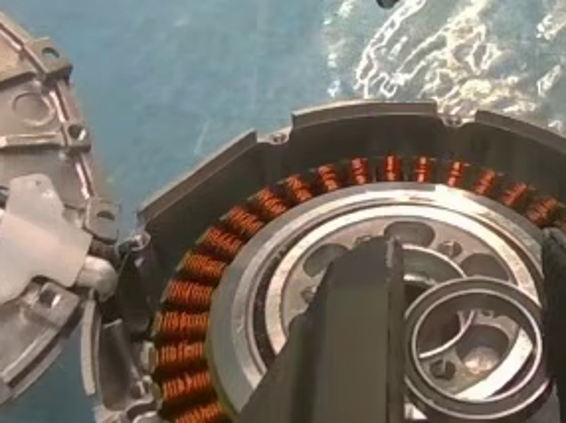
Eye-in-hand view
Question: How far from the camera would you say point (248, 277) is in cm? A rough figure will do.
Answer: 13

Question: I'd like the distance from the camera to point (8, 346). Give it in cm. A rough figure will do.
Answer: 11

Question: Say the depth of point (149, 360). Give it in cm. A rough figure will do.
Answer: 12

